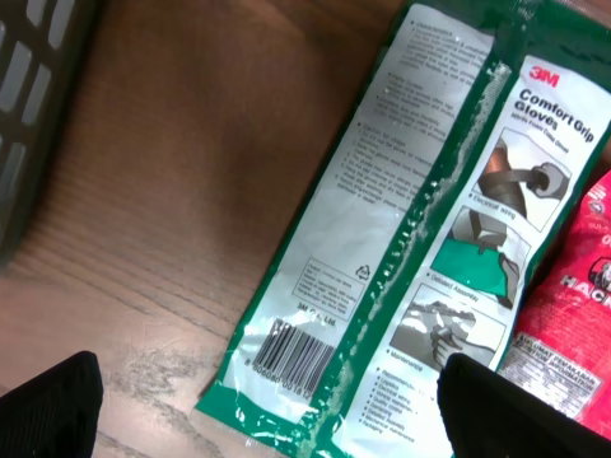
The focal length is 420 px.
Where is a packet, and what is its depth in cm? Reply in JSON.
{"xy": [498, 93], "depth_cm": 22.2}
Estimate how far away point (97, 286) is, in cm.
23.2
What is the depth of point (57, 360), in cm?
23.1
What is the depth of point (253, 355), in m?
0.22
